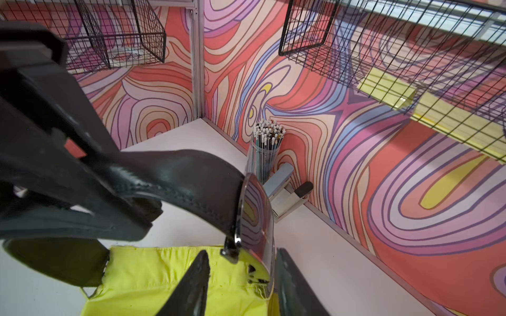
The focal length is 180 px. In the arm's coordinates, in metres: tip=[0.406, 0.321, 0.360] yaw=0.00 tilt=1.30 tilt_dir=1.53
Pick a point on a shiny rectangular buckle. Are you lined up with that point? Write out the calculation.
Shiny rectangular buckle: at (257, 216)
Going straight down, the gripper lands at: (245, 258)
Gap right in the picture ≈ 0.005 m
Gap up in the picture ≈ 0.017 m
Picture right, in the arm's axes = (cos(yaw), sin(yaw)) = (cos(0.00), sin(0.00)) = (1.000, 0.000)
Picture up, in the arm's axes = (-sin(yaw), cos(yaw)) = (0.000, 1.000)
Move = gap right · picture right + gap up · picture up = 0.005 · (1.000, 0.000) + 0.017 · (0.000, 1.000) = (0.005, 0.017) m
New position = tip + move = (0.406, 0.321) + (0.005, 0.017) = (0.411, 0.338) m
Distance to move = √(0.005² + 0.017²) = 0.018 m
Lined up (within 0.02 m)? 0.018 < 0.02, so yes
